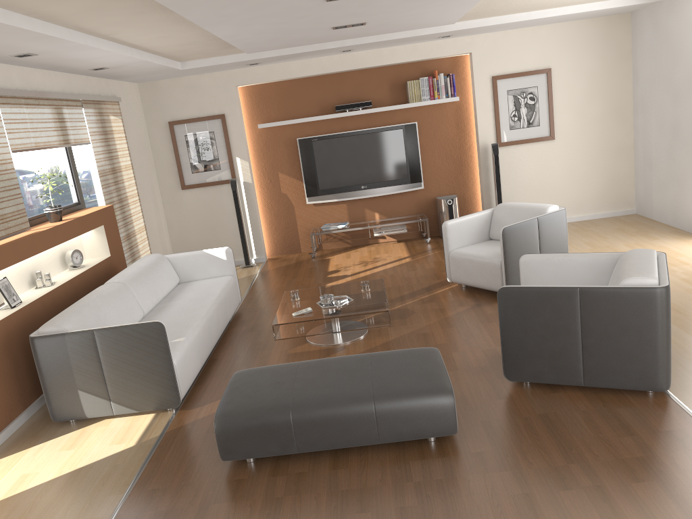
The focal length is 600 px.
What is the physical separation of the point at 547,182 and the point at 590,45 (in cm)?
175

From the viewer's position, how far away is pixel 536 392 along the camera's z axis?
361 cm

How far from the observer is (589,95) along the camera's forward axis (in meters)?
7.58

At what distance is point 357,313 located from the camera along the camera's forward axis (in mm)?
4543

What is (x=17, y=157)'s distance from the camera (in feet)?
16.9

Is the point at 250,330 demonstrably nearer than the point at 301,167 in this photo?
Yes

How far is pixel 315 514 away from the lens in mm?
2774

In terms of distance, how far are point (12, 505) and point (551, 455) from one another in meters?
2.83

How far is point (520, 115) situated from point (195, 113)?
13.6 feet

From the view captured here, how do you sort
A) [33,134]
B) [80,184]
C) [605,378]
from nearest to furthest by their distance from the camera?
1. [605,378]
2. [33,134]
3. [80,184]

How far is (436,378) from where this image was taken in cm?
321

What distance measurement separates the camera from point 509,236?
516 cm

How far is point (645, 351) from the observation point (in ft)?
10.8

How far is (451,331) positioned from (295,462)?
6.41 ft

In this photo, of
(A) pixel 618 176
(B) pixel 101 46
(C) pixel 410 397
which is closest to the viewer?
(C) pixel 410 397

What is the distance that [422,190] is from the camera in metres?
8.14

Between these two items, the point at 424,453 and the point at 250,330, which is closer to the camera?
the point at 424,453

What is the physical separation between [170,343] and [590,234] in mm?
5188

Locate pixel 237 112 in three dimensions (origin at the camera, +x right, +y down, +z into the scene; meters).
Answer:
(-1.39, -1.88, 7.68)

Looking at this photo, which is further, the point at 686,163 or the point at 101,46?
the point at 686,163

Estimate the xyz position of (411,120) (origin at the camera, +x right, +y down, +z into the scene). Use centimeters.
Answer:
(87, -184, 792)

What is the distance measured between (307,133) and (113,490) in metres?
5.64

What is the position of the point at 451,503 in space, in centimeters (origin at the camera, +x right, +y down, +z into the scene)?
(48, 111, 272)
